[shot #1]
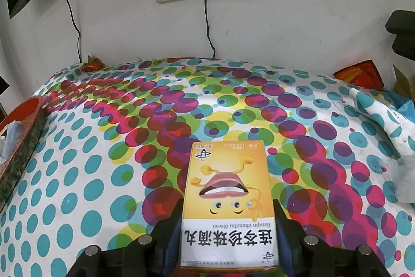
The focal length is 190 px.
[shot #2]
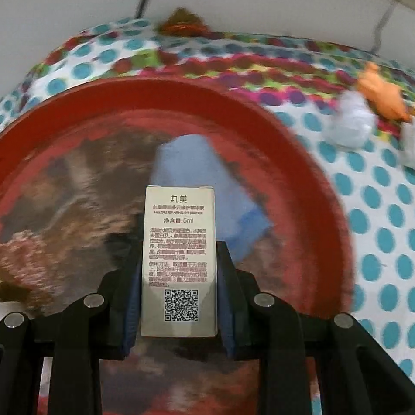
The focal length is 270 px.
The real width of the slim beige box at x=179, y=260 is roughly 0.028 m.
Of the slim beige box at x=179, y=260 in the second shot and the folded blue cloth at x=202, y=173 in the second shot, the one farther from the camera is the folded blue cloth.
